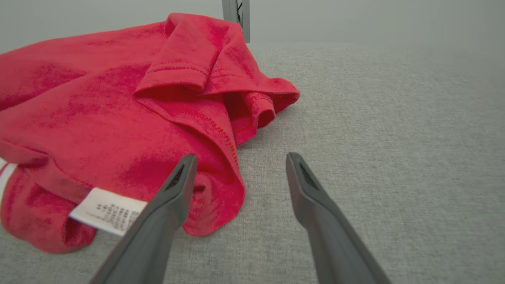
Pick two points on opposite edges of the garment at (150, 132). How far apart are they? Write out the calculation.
Real size ≈ 18.9 cm
Edges: (9, 162), (293, 102)
Size in the image = √((293 - 9)² + (162 - 102)²) = 290 px
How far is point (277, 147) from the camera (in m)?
0.165
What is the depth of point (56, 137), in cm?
11.6
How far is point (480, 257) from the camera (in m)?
0.110
